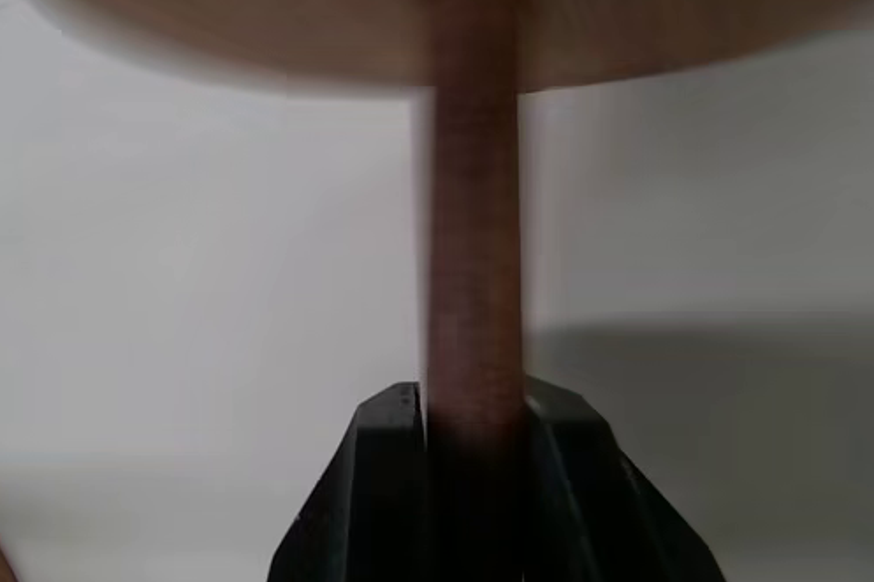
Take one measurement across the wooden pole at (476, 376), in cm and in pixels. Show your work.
Real size ≈ 1.0 cm
Endpoints: (428, 376), (521, 376)
Apparent size = 521 − 428 = 93 px
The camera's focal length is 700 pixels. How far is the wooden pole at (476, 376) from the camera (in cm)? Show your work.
Distance = focal length × real size / apparent size = 700 × 1.0 / 93 = 7.5 cm
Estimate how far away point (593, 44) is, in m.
0.09
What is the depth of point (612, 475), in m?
0.07
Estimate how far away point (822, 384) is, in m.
0.10
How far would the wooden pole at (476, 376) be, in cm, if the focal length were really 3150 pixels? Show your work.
Distance = focal length × real size / apparent size = 3150 × 1.0 / 93 = 33.9 cm
